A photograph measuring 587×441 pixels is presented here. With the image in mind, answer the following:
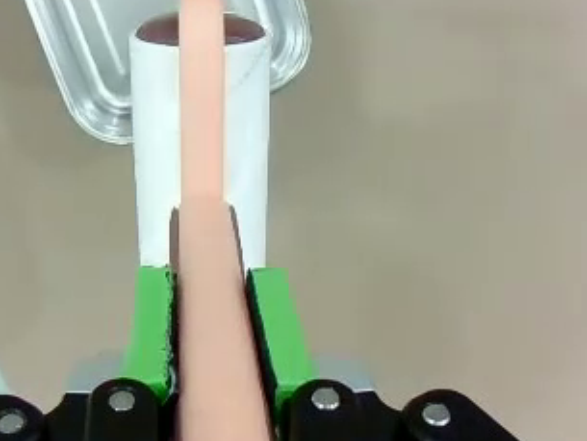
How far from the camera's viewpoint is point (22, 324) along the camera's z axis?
1.338 ft

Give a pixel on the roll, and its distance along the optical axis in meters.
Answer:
[247, 139], 0.200 meters

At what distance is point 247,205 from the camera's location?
20.6 cm

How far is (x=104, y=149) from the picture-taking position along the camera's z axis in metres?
0.386

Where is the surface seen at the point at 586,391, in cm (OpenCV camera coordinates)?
(23.4, 14.0, 51.7)

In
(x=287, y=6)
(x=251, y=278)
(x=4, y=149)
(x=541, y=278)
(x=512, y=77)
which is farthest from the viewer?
(x=541, y=278)

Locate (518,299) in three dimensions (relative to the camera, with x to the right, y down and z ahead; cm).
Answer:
(15.9, 5.8, 47.5)

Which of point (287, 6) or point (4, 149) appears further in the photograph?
point (4, 149)

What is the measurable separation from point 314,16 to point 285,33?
4.9 centimetres

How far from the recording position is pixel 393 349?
0.465 meters

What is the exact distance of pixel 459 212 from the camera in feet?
1.459

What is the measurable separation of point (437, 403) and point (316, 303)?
0.334m

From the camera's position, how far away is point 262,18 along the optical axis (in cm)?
36.8

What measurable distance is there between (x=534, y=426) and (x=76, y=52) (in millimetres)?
429

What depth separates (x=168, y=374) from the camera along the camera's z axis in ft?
0.383

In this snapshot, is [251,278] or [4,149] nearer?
[251,278]

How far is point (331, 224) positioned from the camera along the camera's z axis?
428mm

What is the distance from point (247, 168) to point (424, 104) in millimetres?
243
